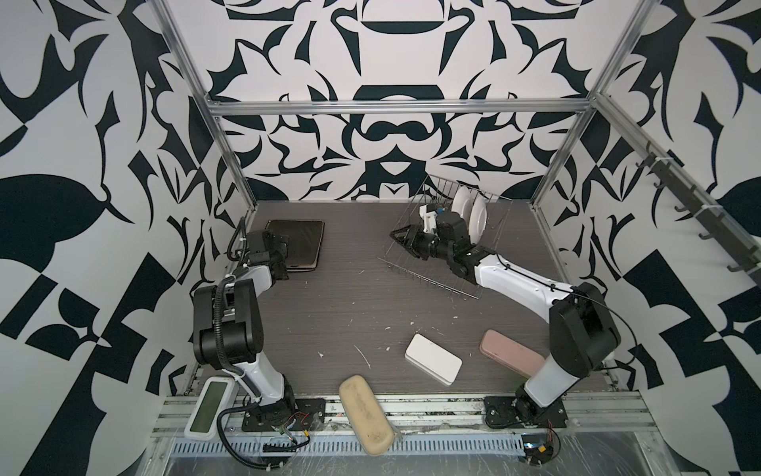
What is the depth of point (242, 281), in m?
0.522
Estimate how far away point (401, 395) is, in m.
0.787
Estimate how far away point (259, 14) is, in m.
0.775
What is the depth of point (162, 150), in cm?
78.2
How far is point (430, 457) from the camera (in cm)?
70.2
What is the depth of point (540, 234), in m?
1.158
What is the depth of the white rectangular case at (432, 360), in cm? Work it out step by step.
Edges: (424, 374), (440, 347)
Real size ≈ 7.9 cm
Size in the image = sqrt((440 - 424)^2 + (374 - 347)^2) = 31 px
Focal length ≈ 300 px
Distance = focal length * real size / size in the image = 300 * 7.9 / 31 = 76.5 cm
